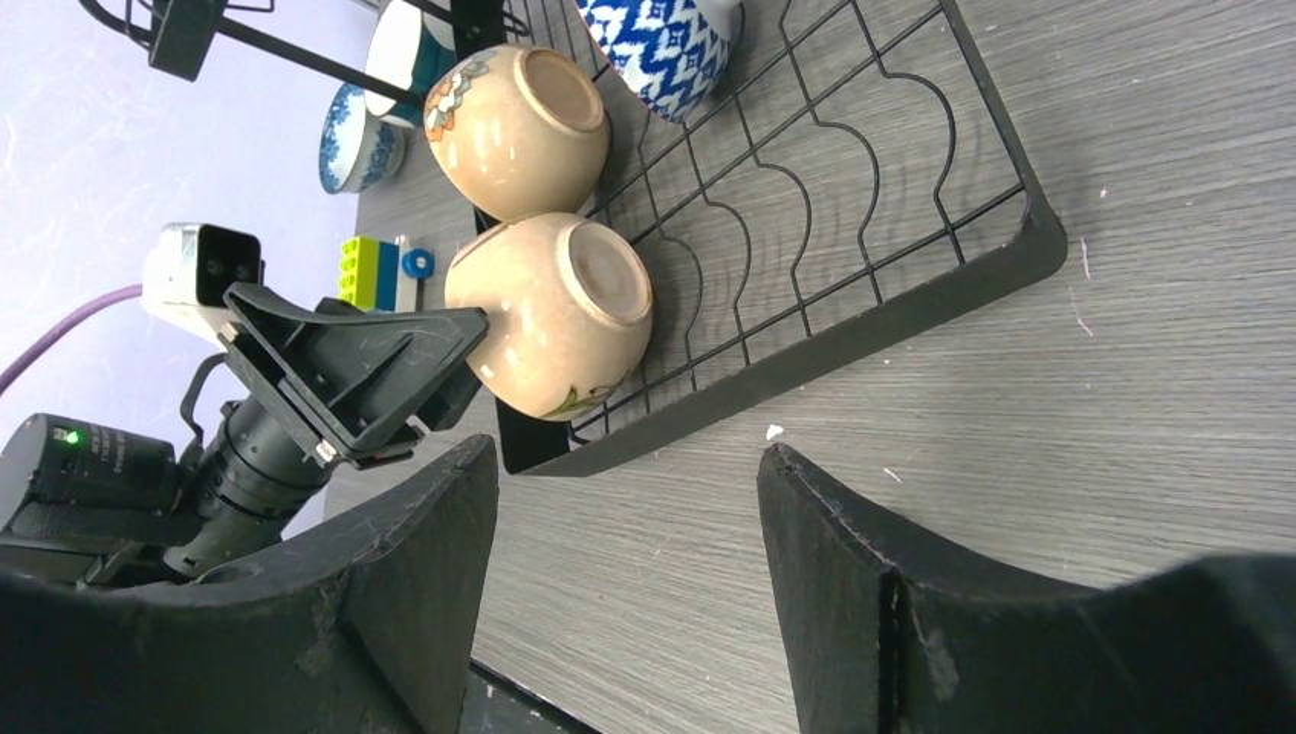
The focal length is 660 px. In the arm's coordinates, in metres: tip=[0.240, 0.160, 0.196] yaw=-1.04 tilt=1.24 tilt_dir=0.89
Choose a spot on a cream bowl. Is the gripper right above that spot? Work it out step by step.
Cream bowl: pixel (550, 271)
Going straight down, the gripper lands at: (945, 483)
Gap right in the picture: about -0.133 m
Gap up in the picture: about 0.101 m
Picture right, in the arm's axes = (cos(yaw), sin(yaw)) = (cos(-1.04), sin(-1.04)) = (0.506, -0.862)
Picture up, in the arm's axes = (-sin(yaw), cos(yaw)) = (0.862, 0.506)
Move = gap right * picture right + gap up * picture up = -0.133 * (0.506, -0.862) + 0.101 * (0.862, 0.506) = (0.020, 0.166) m
Target = tip + move = (0.240, 0.160) + (0.020, 0.166) = (0.260, 0.326) m
Length of the move = sqrt(0.020^2 + 0.166^2) = 0.167 m
Lined up (within 0.02 m)? 0.167 >= 0.02, so no
